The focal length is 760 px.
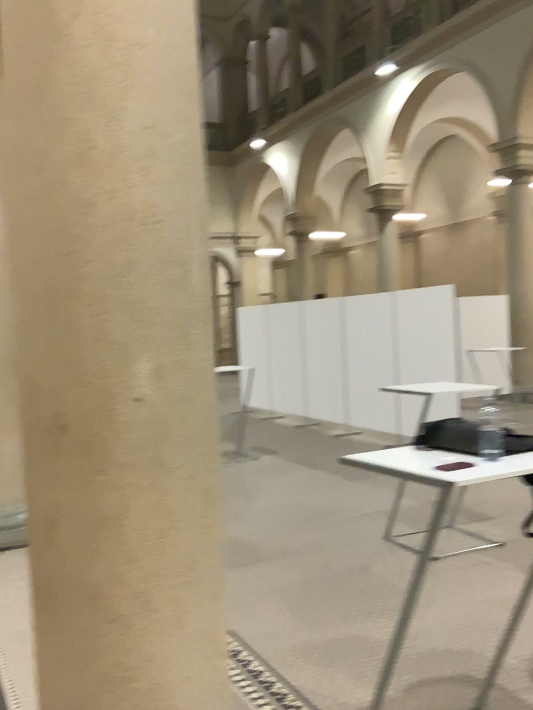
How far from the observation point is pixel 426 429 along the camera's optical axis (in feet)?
9.51

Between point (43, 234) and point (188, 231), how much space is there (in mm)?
361

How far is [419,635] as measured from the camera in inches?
146

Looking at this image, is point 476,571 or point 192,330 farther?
point 476,571

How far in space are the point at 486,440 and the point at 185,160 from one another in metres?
1.57

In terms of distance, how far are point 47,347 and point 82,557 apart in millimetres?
527

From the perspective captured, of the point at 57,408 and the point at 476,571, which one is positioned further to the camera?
the point at 476,571

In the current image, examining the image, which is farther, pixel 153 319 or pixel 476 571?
pixel 476 571

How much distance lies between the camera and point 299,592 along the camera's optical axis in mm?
4383

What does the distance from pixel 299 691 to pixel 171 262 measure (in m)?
2.15

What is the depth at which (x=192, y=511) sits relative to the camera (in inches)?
76.3

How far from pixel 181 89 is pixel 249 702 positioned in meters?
2.40

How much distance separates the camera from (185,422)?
1892mm

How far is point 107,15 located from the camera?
1.85m

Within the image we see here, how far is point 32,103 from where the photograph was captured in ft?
6.14

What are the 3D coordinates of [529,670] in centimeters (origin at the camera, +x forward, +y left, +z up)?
(328, -115, -138)

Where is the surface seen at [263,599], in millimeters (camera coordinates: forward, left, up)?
(4308, 18, -1394)

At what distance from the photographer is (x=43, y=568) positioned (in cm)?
190

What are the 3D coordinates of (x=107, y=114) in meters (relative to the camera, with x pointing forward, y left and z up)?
(1.86, 0.39, 0.59)

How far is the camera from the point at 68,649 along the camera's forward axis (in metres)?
1.90

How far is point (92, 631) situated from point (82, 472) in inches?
15.8
